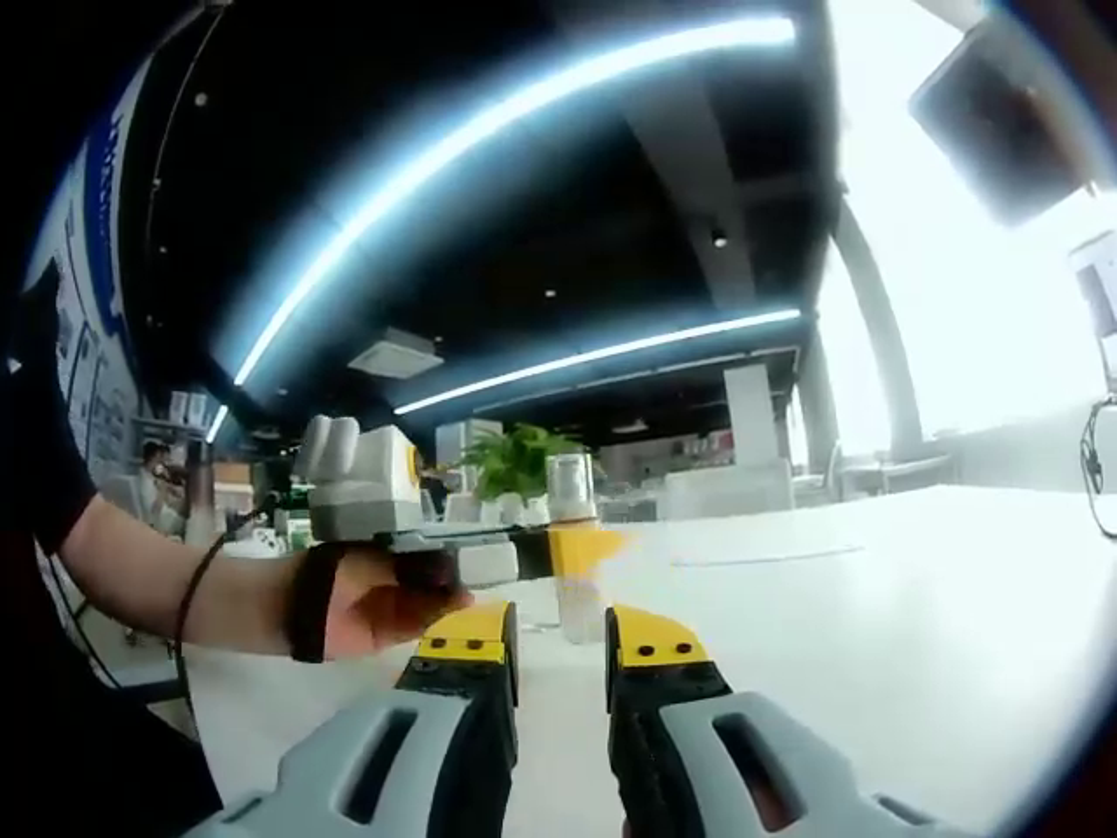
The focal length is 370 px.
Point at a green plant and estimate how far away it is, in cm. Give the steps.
Location: (510, 458)
Edge pixels: (521, 425), (521, 494)
Span in the image = 494 - 425 = 69 px
Physical span ≈ 18.4 cm
Depth = focal length * physical span / span in the image = 370 * 18.4 / 69 = 98.7 cm
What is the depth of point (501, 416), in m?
5.510
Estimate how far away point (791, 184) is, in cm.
189.5
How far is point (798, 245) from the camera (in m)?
2.484
